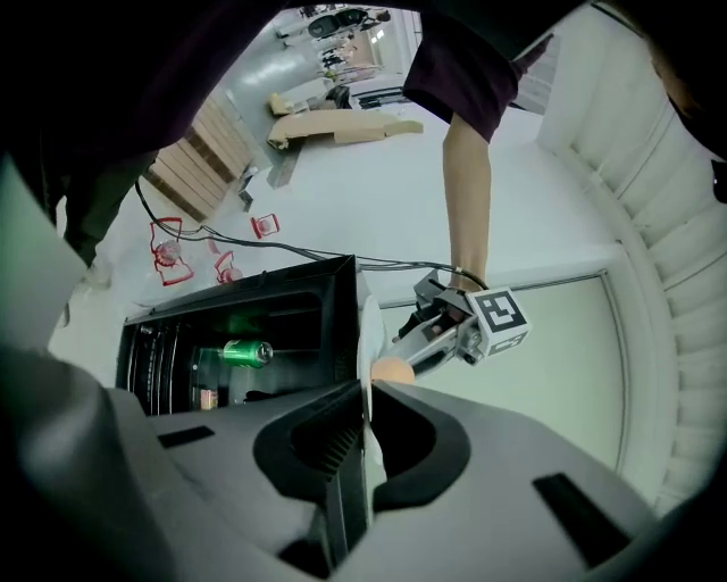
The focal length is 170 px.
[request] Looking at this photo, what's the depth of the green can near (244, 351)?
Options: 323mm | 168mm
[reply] 323mm
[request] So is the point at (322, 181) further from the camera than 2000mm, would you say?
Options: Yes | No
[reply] No
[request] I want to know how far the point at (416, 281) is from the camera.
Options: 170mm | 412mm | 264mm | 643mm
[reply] 643mm
